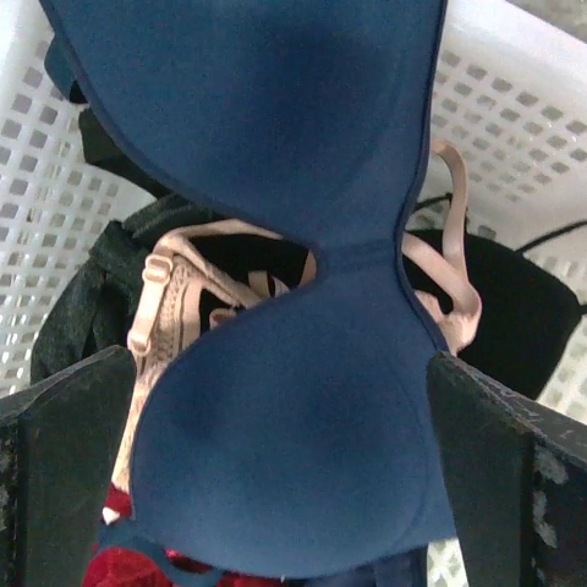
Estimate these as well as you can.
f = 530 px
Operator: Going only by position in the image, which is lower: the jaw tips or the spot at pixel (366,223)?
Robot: the jaw tips
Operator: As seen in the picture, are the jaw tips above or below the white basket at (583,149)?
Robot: below
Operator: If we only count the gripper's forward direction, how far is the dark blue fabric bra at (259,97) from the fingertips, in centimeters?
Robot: 6.3
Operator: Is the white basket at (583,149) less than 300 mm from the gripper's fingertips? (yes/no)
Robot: yes
